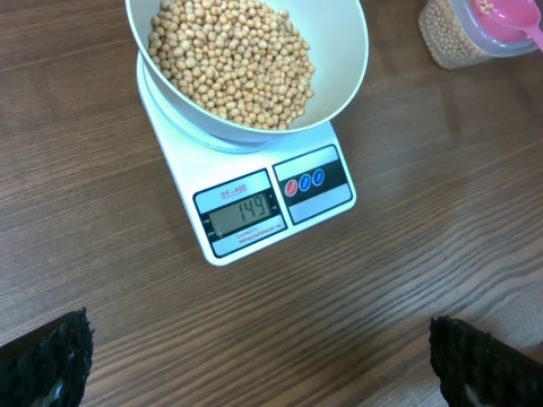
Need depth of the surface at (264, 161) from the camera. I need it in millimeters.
Estimated at 311 mm.
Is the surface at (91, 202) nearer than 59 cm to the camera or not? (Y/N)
Y
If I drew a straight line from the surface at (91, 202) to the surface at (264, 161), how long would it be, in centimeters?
Approximately 14.1 cm.
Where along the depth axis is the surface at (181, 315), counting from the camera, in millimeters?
It's 289 mm away.
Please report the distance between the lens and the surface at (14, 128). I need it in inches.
Its depth is about 10.8 in.
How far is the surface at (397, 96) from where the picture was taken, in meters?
0.403 m from the camera.
